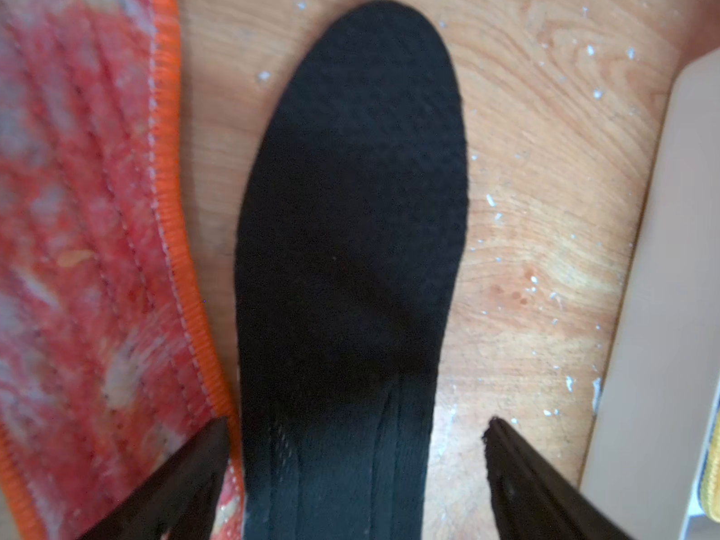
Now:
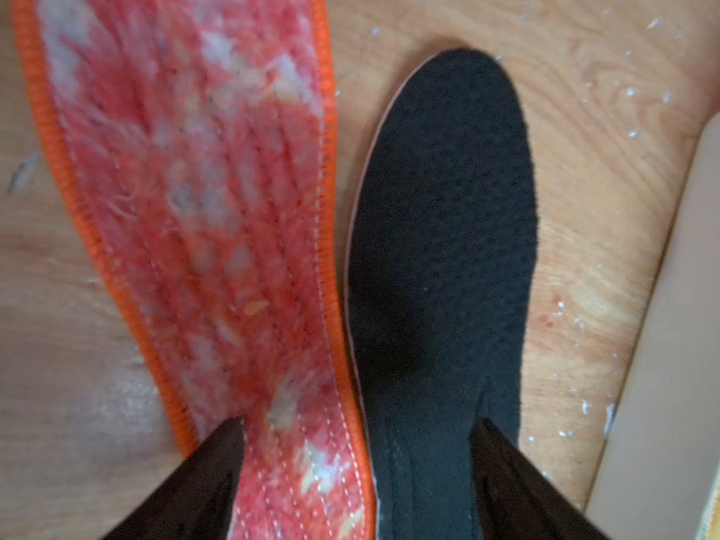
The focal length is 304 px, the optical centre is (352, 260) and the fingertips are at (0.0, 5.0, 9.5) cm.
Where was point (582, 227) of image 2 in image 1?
[549, 196]
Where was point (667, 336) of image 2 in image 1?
[649, 303]
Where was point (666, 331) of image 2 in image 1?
[649, 302]
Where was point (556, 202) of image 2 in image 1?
[519, 172]
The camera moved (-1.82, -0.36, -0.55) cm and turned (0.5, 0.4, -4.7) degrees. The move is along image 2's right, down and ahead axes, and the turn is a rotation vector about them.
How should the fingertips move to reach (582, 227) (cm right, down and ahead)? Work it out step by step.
Match in image 1: (549, 196)
Lens distortion: small
Without the rotation = (549, 196) rotated by (-0.5, -0.4, 4.7) degrees = (550, 215)
Shift in x = 550 - 582 = -32 px
Pixels from centre = 550 - 352 = 198 px
Depth = (focal length · move right - pixels from centre · move ahead) / shift = (304 · (-1.82) - 198 · (-0.55)) / (-32) = (-553.28 - (-108.9)) / (-32) = -444.38 / (-32) = 13.9 cm
Right of the camera = (x - centre x) · depth / focal length = (582 - 352) · 13.9 / 304 = 10.5 cm
Down from the camera = (y - centre y) · depth / focal length = (227 - 260) · 13.9 / 304 = -1.5 cm
From the fingertips = (right, down, depth) - fingertips = (10.5, -1.5, 13.9) - (0.0, 5.0, 9.5) = (10.5, -6.5, 4.4) cm
Would the fingertips close on that exact spot? no
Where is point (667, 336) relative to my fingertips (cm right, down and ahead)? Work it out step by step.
Match in image 1: (649, 303)
Lens distortion: small
Without the rotation = (649, 303) rotated by (-0.5, -0.4, 4.7) degrees = (641, 329)
Shift in x = 641 - 667 = -26 px
Pixels from centre = 641 - 352 = 289 px
Depth = (focal length · move right - pixels from centre · move ahead) / shift = (304 · (-1.82) - 289 · (-0.55)) / (-26) = (-553.28 - (-158.95)) / (-26) = -394.33 / (-26) = 15.2 cm
Right of the camera ≈ 15.8 cm
Down from the camera ≈ 3.6 cm
From the fingertips = (right, down, depth) - fingertips = (15.8, 3.6, 15.2) - (0.0, 5.0, 9.5) = (15.8, -1.4, 5.7) cm
Would the fingertips close on that exact spot? no
